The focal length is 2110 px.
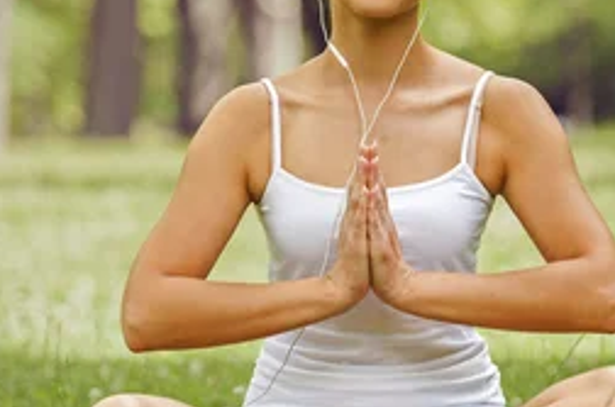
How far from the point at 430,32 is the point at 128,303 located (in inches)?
2165

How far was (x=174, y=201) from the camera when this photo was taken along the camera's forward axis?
4.91 m

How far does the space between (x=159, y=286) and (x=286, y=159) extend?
43 centimetres

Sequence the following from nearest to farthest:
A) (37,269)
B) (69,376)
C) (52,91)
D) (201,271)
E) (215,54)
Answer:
(201,271), (69,376), (37,269), (215,54), (52,91)

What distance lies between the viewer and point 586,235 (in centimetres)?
485

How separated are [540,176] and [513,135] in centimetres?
12

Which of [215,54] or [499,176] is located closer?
[499,176]

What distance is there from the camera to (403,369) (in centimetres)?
494

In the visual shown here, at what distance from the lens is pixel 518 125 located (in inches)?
194

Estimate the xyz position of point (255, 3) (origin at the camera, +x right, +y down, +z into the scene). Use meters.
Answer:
(-0.87, -3.31, 34.97)

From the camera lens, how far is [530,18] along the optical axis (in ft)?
224

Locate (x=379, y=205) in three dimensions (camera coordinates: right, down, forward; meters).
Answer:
(0.16, 0.01, 4.63)

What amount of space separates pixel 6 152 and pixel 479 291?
81.1 ft

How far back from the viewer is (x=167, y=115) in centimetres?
7787

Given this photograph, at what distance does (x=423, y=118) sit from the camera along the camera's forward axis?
499cm

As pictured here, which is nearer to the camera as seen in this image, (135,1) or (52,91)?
(135,1)

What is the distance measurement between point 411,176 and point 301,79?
1.33 feet

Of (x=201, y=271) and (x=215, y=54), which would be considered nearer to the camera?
(x=201, y=271)

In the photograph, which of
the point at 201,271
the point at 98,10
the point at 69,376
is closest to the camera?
the point at 201,271

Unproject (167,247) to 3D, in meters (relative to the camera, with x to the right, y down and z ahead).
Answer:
(-0.32, 0.10, 4.87)

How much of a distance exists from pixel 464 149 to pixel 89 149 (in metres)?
25.6

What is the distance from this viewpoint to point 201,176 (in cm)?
493

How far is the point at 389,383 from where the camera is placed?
493cm
